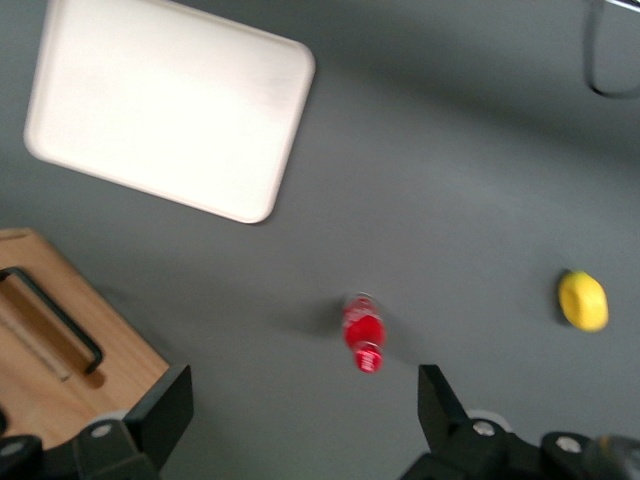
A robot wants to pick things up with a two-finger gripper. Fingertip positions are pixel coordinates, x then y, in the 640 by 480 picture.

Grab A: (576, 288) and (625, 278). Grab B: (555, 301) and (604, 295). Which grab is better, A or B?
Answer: B

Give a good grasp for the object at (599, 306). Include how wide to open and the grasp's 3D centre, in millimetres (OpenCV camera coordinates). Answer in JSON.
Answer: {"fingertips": [[573, 328], [589, 270]], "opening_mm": 90, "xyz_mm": [378, 87, 563]}

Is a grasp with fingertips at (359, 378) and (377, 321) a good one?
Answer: Yes

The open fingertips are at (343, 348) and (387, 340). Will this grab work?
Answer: Yes

